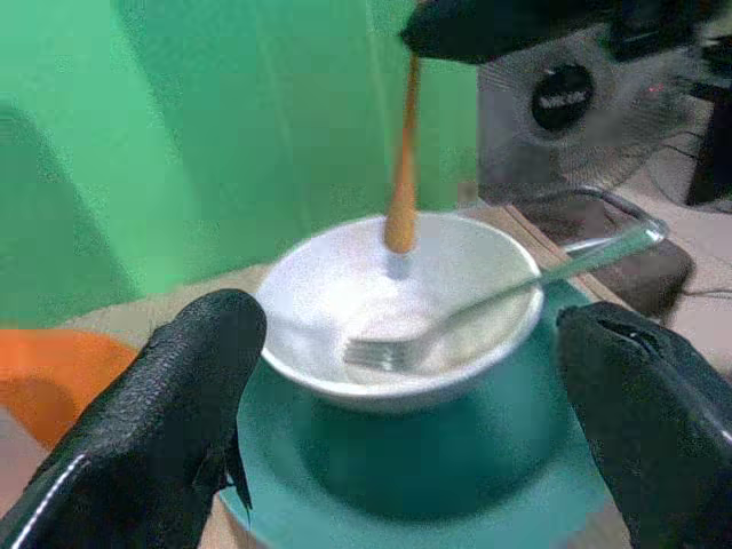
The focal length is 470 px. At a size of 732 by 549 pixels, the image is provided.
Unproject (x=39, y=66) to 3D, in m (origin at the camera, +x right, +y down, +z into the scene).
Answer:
(-0.217, -0.136, 0.306)

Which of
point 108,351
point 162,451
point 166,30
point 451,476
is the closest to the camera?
point 162,451

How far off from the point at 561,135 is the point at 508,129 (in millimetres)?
79

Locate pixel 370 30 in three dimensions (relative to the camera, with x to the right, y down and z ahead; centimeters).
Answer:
(-0.1, -18.0, 34.4)

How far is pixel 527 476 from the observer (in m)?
0.208

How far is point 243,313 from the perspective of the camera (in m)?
0.090

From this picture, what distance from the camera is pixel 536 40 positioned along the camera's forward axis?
154 mm

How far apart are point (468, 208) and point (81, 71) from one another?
0.321m

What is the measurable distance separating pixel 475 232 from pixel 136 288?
11.58 inches

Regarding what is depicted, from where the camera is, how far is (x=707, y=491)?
0.194ft

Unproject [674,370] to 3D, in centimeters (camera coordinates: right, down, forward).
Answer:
(4.4, 1.4, 6.7)

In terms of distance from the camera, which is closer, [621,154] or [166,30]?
[166,30]

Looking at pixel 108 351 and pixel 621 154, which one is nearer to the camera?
pixel 108 351

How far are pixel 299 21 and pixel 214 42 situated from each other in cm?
6.1

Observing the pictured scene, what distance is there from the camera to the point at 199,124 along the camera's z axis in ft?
1.142

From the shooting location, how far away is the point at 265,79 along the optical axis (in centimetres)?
34.3

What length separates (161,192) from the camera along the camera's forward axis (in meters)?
0.368

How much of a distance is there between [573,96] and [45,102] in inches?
25.15

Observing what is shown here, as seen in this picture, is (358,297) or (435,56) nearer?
(435,56)

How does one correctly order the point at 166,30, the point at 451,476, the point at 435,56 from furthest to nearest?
1. the point at 166,30
2. the point at 451,476
3. the point at 435,56

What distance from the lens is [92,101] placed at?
1.059 feet

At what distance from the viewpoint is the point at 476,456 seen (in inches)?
9.02

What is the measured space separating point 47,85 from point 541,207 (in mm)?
768
